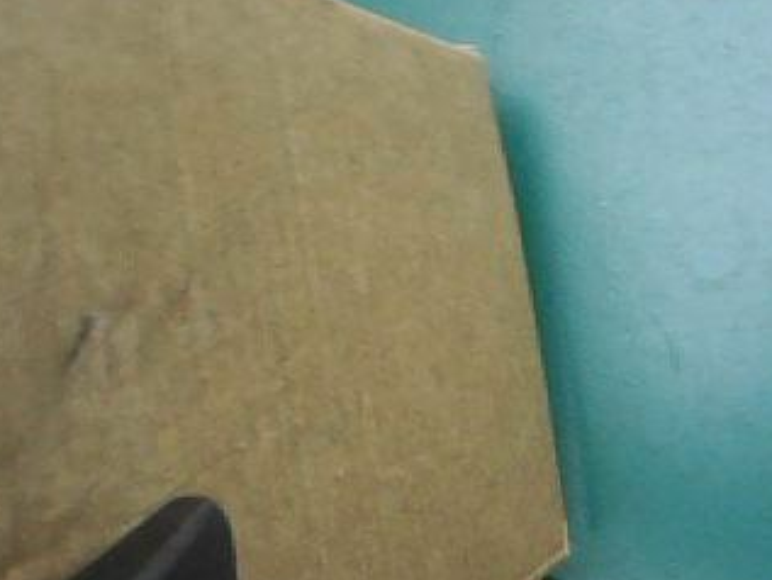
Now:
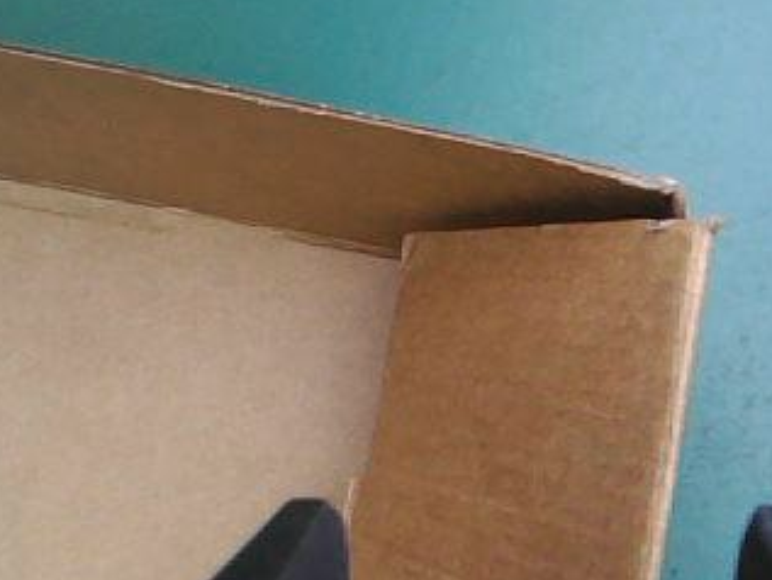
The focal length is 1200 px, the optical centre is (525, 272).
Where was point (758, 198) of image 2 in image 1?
out of view
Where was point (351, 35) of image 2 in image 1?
out of view
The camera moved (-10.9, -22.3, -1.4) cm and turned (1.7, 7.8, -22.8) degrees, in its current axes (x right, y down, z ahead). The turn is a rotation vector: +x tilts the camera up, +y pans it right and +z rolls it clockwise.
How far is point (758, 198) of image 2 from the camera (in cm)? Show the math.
Match in image 1: out of view, so can't triangulate
Depth ≈ 32.2 cm
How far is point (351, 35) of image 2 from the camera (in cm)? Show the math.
Match in image 1: out of view, so can't triangulate
Depth ≈ 33.7 cm
